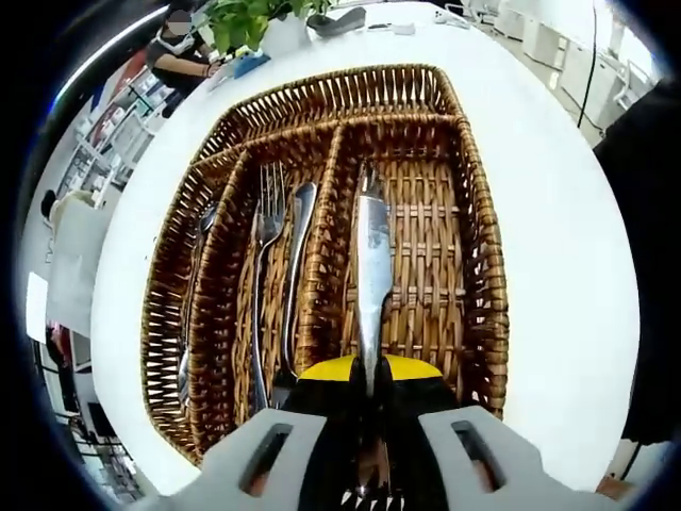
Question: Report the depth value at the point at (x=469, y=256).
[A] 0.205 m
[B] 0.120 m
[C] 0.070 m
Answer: B

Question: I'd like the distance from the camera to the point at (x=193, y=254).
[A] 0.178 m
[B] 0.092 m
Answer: A

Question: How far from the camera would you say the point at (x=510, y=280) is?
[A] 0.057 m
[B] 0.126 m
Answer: B

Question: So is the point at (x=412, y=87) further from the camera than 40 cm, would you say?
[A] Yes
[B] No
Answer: B

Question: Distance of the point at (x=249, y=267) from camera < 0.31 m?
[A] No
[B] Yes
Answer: B

